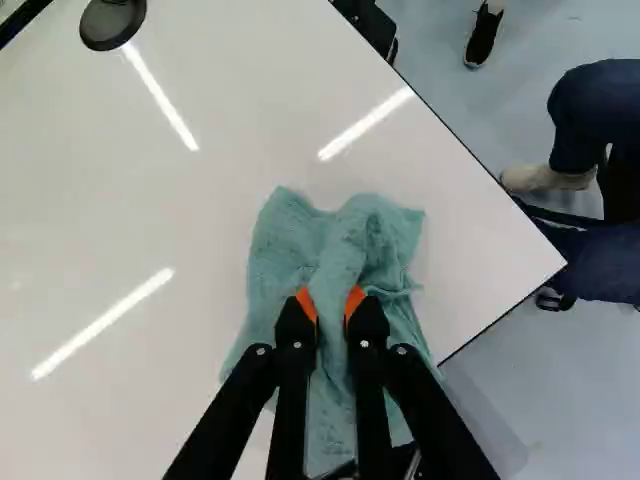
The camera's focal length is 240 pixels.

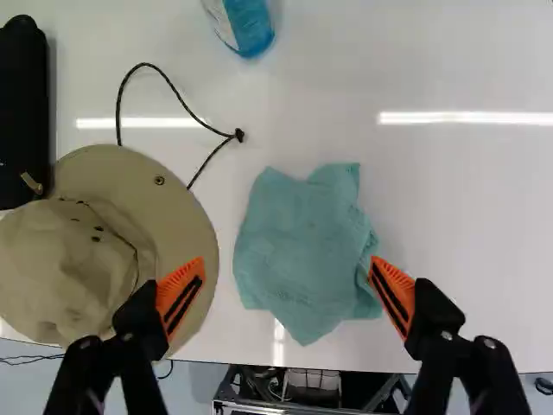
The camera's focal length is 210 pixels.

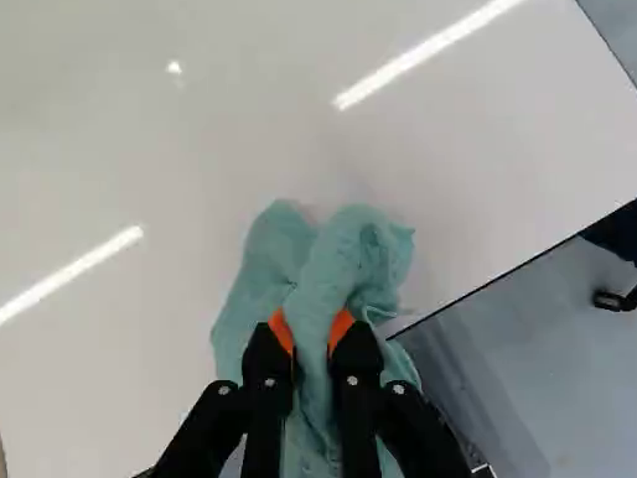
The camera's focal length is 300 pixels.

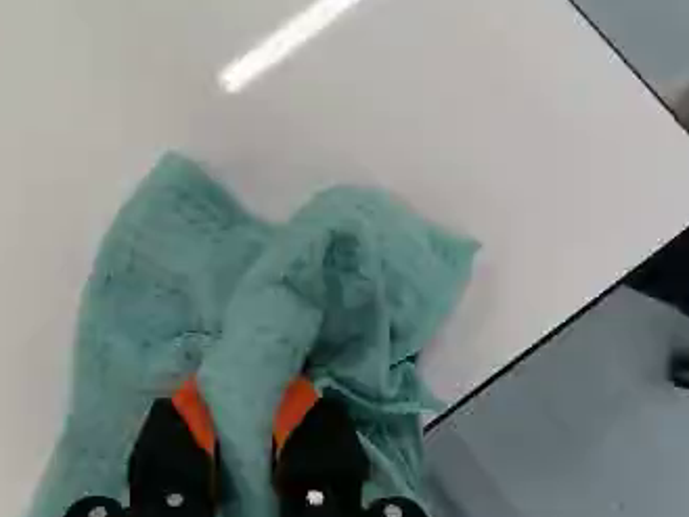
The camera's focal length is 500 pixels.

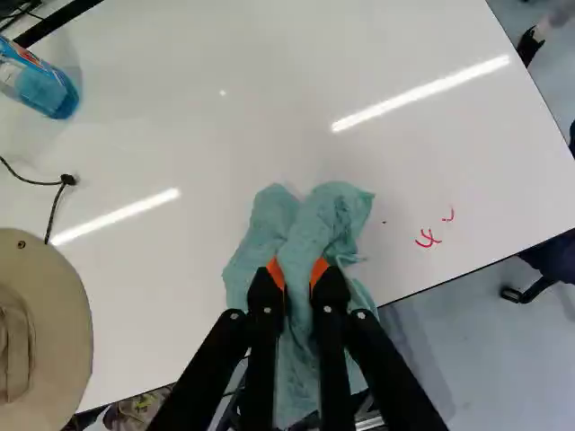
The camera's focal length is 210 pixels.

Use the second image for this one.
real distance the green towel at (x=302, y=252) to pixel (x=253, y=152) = 5.7 inches
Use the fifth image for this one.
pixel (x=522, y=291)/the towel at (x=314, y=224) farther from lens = pixel (x=522, y=291)
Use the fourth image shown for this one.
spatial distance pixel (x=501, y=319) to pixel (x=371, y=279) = 3.5 inches
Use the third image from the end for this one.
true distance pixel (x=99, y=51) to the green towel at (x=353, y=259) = 13.1 inches
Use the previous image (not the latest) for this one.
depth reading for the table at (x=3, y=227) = 8.0 inches
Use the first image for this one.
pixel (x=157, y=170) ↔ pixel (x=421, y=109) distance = 10.5 inches
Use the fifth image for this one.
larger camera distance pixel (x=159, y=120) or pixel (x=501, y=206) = pixel (x=159, y=120)
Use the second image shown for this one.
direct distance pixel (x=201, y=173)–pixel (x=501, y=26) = 16.9 inches
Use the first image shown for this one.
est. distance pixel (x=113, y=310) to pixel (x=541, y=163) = 54.3 inches
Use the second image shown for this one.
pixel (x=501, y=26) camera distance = 9.6 inches
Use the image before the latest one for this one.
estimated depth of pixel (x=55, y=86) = 8.5 inches
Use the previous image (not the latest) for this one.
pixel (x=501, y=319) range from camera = 8.9 inches
